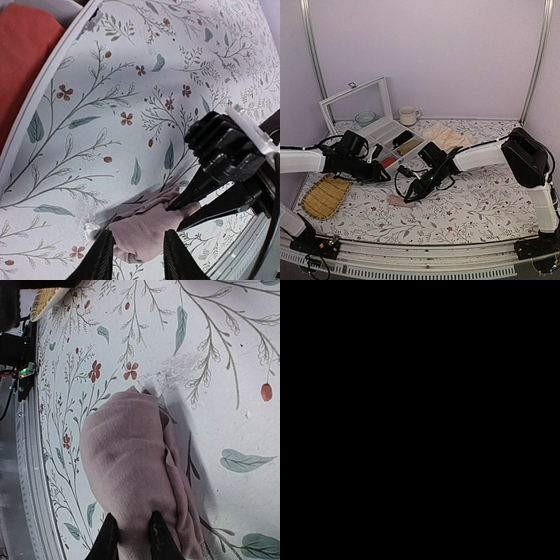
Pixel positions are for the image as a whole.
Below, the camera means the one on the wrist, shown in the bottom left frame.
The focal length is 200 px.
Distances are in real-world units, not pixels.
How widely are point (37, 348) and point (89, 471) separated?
0.312 meters

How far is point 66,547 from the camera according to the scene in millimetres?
185

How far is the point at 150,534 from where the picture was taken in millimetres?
76

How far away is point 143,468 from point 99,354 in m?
0.118

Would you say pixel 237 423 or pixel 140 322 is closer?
pixel 237 423

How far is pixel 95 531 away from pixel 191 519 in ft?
0.319

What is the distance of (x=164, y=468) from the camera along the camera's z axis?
9.7cm

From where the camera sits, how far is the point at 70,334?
21.7 centimetres

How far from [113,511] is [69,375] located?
0.165 metres

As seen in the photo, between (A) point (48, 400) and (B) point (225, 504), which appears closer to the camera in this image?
(B) point (225, 504)

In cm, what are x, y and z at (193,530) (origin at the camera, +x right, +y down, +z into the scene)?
(2.8, 5.6, 8.9)

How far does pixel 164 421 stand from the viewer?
11.4 cm

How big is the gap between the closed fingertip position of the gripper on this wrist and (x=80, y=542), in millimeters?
113

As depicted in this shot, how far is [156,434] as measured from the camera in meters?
0.101

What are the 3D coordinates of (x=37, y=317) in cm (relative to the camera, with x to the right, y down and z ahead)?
(-14.2, -14.4, 22.7)

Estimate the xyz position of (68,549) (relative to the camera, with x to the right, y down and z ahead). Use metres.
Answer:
(-0.079, 0.147, 0.181)

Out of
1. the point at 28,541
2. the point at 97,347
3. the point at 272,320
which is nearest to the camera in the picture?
the point at 272,320

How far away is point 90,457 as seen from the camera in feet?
0.298

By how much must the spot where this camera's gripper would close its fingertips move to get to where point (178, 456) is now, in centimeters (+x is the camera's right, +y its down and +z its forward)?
(2.3, -3.2, 1.2)

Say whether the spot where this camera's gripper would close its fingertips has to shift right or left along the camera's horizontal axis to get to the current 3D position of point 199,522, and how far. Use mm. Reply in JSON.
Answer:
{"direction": "right", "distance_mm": 34}

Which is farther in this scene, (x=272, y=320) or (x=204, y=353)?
(x=204, y=353)

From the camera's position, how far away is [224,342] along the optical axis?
9.3cm

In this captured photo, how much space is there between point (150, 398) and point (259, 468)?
6.6 cm

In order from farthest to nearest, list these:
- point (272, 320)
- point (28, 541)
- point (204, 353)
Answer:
point (28, 541)
point (204, 353)
point (272, 320)

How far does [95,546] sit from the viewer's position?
62 mm

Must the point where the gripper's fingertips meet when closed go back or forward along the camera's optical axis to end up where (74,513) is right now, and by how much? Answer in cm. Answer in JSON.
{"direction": "forward", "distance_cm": 8.1}

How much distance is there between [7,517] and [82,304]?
534 millimetres
